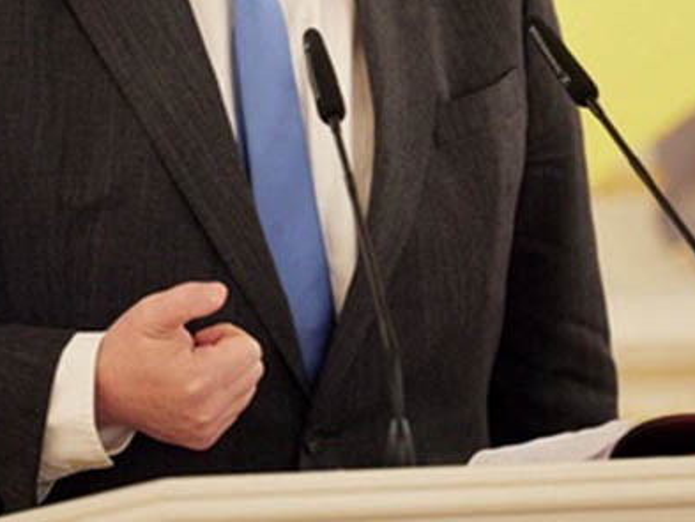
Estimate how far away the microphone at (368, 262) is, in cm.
435.2
